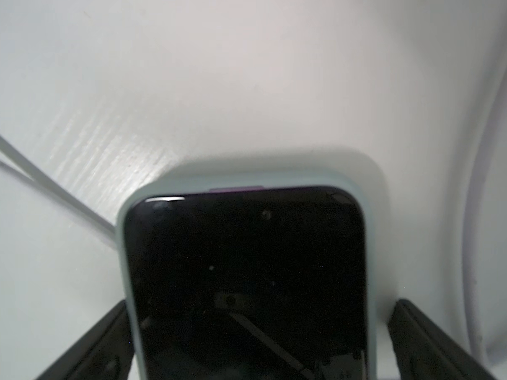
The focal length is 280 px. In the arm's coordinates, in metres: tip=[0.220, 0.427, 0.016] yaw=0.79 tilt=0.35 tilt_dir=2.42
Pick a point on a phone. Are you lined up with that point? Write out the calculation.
Phone: pixel (245, 269)
Where the gripper would land: (264, 314)
Error right in the image ≈ -0.006 m
Error up in the image ≈ 0.020 m
Image right, in the arm's axes = (cos(yaw), sin(yaw)) = (cos(0.79), sin(0.79)) = (0.704, 0.710)
Image up, in the arm's axes = (-sin(yaw), cos(yaw)) = (-0.710, 0.704)
Move = error right × image right + error up × image up = -0.006 × (0.704, 0.710) + 0.020 × (-0.710, 0.704) = (-0.018, 0.010) m
Target = tip + move = (0.220, 0.427) + (-0.018, 0.010) = (0.202, 0.437) m
Distance to move = √((-0.018)² + 0.010²) = 0.021 m
Lined up (within 0.02 m)? 0.021 ≥ 0.02, so no
